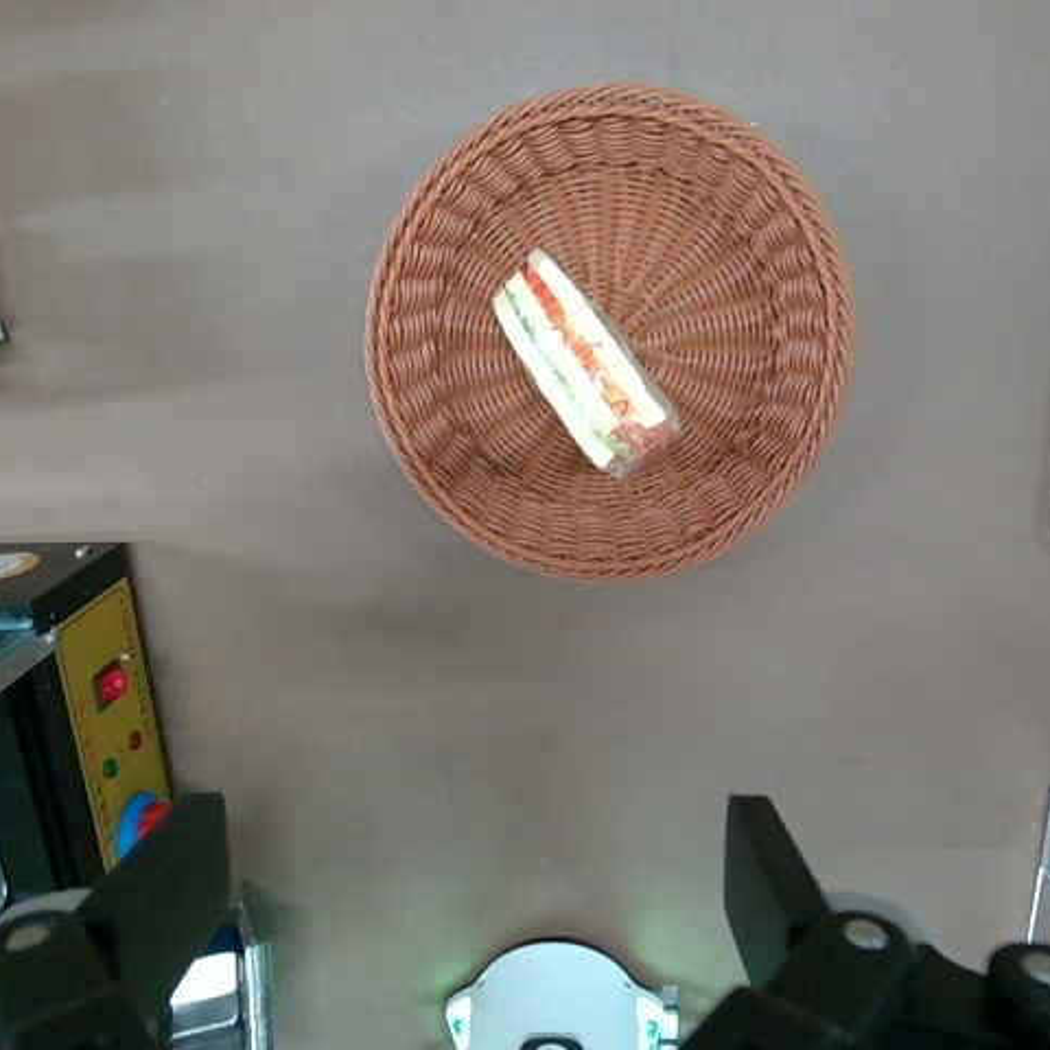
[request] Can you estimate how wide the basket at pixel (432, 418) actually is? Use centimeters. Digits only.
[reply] 29.0
